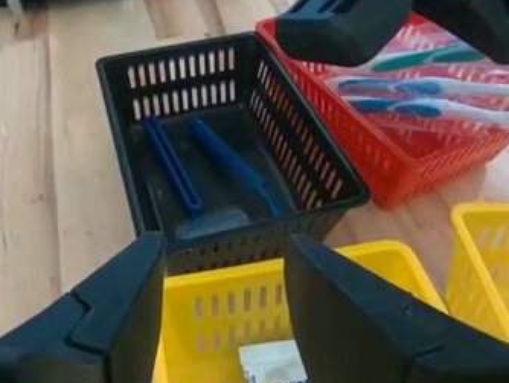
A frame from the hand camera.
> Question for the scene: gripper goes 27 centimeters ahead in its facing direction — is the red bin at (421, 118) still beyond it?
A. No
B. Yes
A. No
